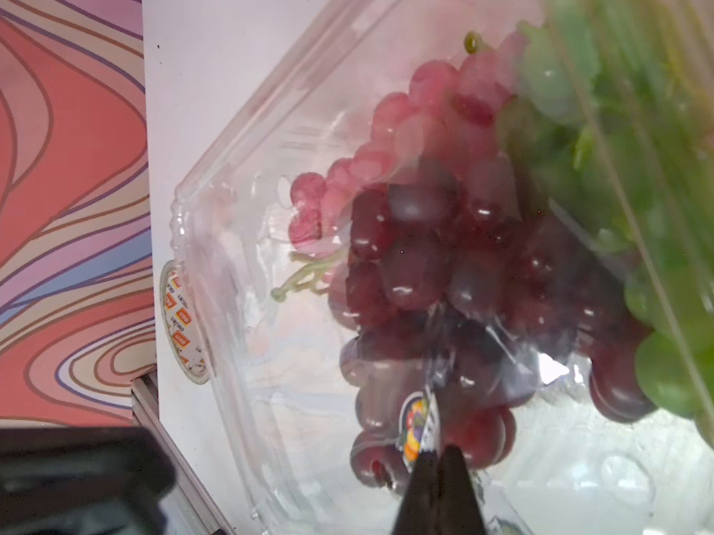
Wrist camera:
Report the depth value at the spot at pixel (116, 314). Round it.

around 58 centimeters

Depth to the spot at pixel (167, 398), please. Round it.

around 55 centimeters

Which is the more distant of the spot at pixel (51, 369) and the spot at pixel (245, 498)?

the spot at pixel (51, 369)

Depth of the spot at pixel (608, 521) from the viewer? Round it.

around 17 centimeters

